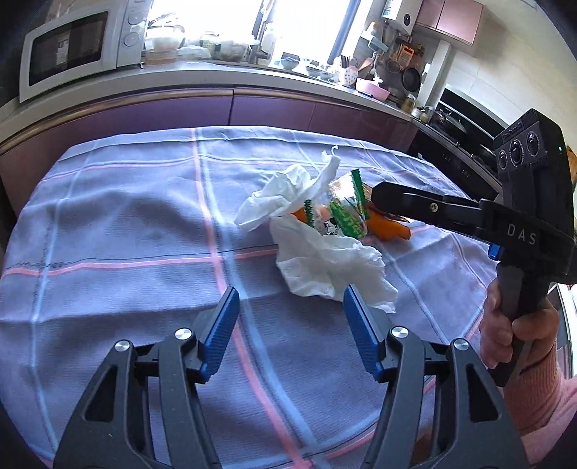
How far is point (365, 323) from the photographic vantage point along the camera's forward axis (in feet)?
0.277

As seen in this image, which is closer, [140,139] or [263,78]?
[140,139]

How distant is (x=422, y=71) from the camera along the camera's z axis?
1395 mm

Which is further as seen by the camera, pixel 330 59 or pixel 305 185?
pixel 330 59

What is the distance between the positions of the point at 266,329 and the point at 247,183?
166 millimetres

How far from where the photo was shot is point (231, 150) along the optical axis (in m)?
0.287

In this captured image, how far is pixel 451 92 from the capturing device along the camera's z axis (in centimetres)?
123.1

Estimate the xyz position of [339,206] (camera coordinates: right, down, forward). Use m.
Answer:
(0.045, -0.025, 0.199)

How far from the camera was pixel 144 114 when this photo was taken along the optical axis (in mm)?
393

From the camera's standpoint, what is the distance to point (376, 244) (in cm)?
23.5

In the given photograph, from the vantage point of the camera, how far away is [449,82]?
1227 millimetres

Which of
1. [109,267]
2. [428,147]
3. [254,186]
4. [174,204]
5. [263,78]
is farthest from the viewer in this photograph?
[428,147]

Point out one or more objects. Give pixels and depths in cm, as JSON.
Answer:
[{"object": "crumpled white tissue", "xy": [324, 266], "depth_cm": 16.8}, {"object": "purple checked tablecloth", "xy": [108, 234], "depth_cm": 13.9}, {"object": "purple counter", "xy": [252, 104], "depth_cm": 57.7}]

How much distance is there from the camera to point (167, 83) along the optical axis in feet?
1.239

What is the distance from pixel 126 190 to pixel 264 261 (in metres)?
0.153

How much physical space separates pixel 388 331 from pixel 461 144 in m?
1.774

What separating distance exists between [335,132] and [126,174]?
898mm

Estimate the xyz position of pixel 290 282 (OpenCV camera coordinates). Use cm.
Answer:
(0.0, 3.5, 15.4)
